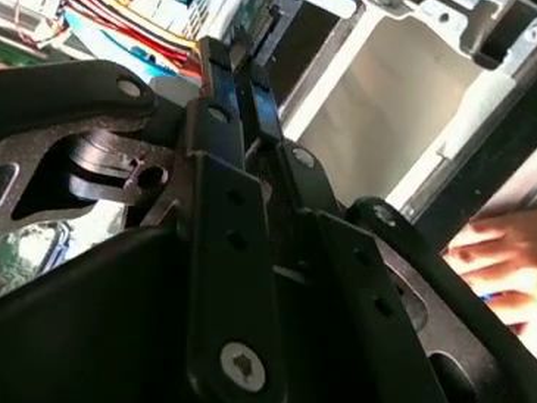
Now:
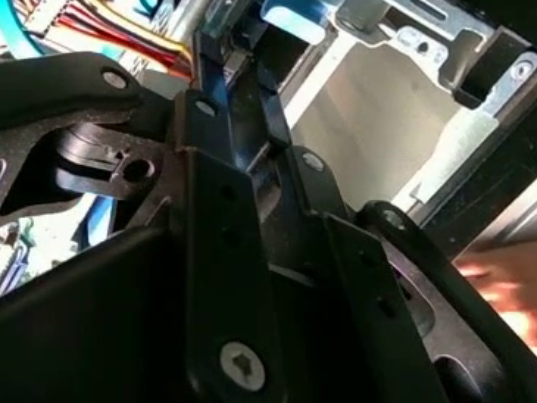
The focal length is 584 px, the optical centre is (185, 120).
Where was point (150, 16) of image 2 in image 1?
[187, 4]
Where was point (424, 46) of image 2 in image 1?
[445, 16]
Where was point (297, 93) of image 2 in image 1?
[330, 66]
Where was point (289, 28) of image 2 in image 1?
[322, 4]
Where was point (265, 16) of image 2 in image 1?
out of view
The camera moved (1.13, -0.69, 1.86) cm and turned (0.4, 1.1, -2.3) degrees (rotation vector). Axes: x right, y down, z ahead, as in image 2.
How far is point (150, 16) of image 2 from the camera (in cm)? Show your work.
Same point in image 1: (187, 4)
Lens distortion: small
Without the rotation = (187, 4) rotated by (-0.4, -1.1, 2.3) degrees = (180, 8)
Disparity in x = 180 - 150 = 30 px
Pixels from centre = 180 - 185 = -5 px
Depth = (focal length * move right - pixels from centre * move ahead) / disparity = (584 * 1.13 - (-5) * 1.86) / 30 = (659.92 - (-9.3)) / 30 = 669.22 / 30 = 22.3 cm
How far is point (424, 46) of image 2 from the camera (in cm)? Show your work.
Same point in image 1: (445, 16)
Lens distortion: small
Without the rotation = (445, 16) rotated by (-0.4, -1.1, 2.3) degrees = (435, 31)
Disparity in y = 31 - 46 = -15 px
Pixels from centre = 31 - 120 = -89 px
Depth = (focal length * move down - pixels from centre * move ahead) / disparity = (584 * (-0.69) - (-89) * 1.86) / (-15) = (-402.96 - (-165.54)) / (-15) = -237.42 / (-15) = 15.8 cm
